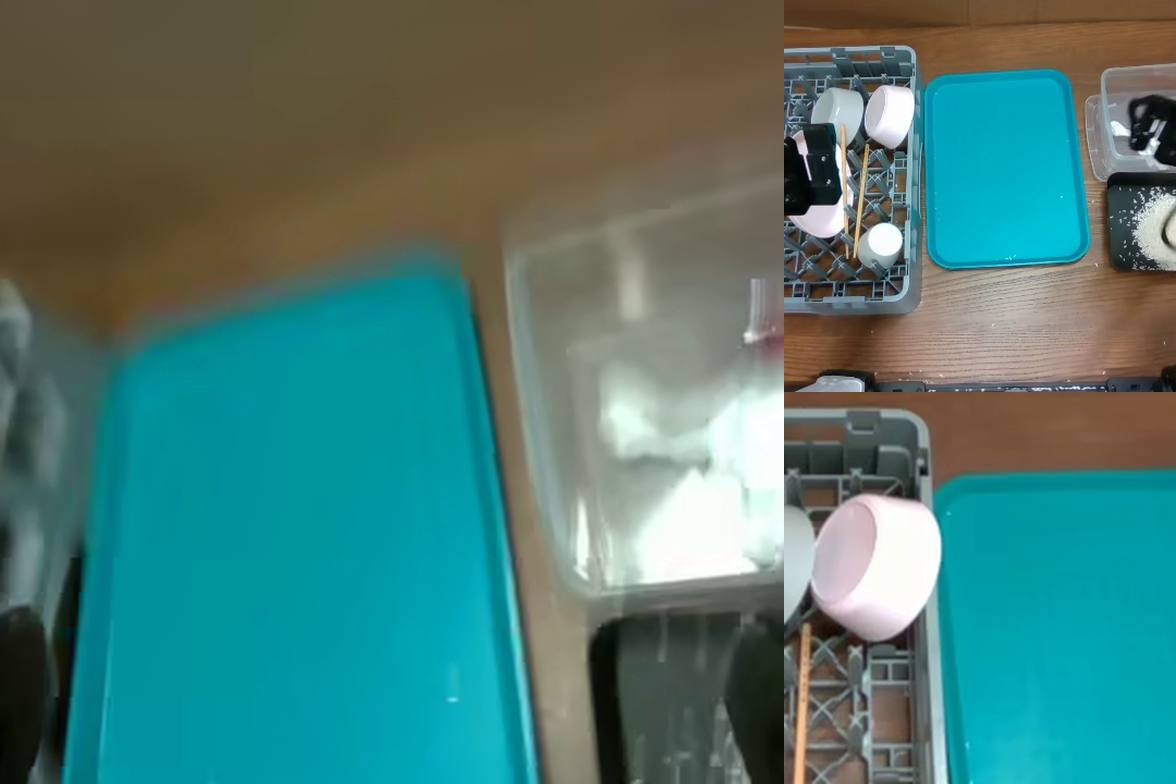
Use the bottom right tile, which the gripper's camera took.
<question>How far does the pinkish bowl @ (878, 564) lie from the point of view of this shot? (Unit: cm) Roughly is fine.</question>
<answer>49 centimetres.</answer>
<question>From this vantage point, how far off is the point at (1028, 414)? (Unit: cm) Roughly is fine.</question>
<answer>74 centimetres.</answer>
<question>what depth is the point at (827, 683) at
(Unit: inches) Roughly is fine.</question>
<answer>22 inches.</answer>
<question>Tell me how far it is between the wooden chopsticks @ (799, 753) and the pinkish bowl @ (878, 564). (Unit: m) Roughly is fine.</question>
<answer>0.16 metres.</answer>
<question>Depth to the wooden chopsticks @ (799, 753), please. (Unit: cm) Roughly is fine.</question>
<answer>51 centimetres.</answer>
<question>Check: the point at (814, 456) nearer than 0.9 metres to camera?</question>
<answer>Yes.</answer>
